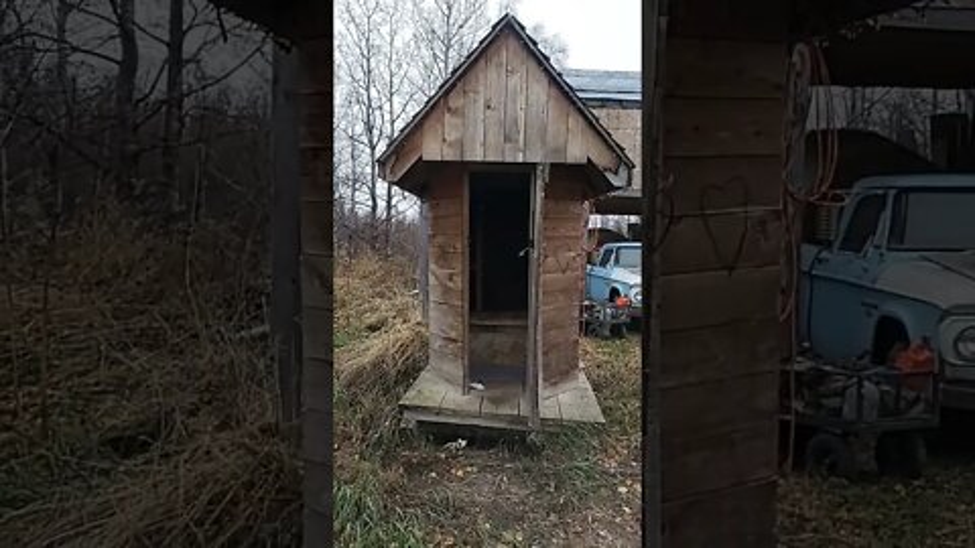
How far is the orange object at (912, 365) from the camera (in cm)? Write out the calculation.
Edges: (919, 339), (919, 391)
Real span ≈ 15.0 cm
Span in the image = 391 - 339 = 52 px
Focal length ≈ 780 px
Depth = focal length × real span / span in the image = 780 × 15.0 / 52 = 225.0 cm
